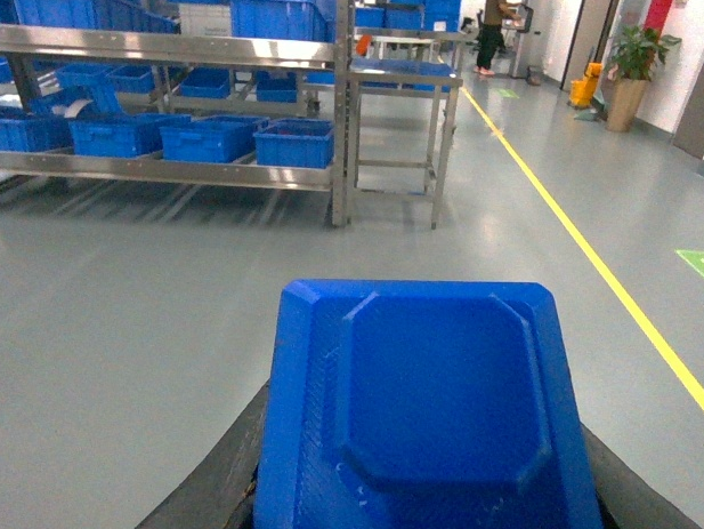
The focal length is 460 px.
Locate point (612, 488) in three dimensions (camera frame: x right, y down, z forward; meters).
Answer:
(0.037, 0.032, 0.064)

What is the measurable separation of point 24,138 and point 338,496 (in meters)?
2.724

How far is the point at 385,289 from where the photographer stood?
0.071 m

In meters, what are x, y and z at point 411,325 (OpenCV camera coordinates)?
(0.009, 0.009, 0.068)

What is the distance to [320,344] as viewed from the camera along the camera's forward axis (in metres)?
0.067

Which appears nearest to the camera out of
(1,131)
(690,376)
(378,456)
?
(378,456)

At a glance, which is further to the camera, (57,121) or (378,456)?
(57,121)

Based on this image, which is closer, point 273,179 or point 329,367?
point 329,367

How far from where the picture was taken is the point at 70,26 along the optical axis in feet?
6.423

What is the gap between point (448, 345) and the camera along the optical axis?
0.067m

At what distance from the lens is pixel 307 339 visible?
67 mm

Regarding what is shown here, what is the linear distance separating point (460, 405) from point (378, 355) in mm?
13

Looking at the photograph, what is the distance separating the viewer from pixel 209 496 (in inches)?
2.40

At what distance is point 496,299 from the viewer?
7.0cm

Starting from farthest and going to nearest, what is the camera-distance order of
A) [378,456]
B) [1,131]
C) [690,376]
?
1. [1,131]
2. [690,376]
3. [378,456]

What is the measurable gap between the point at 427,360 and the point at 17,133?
2735 mm

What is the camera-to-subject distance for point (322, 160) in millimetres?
2198

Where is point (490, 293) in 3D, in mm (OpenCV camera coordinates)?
(21, 4, 71)

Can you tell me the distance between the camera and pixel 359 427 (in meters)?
0.062

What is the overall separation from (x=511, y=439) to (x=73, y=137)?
2.675m

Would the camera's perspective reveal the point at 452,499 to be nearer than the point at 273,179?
Yes
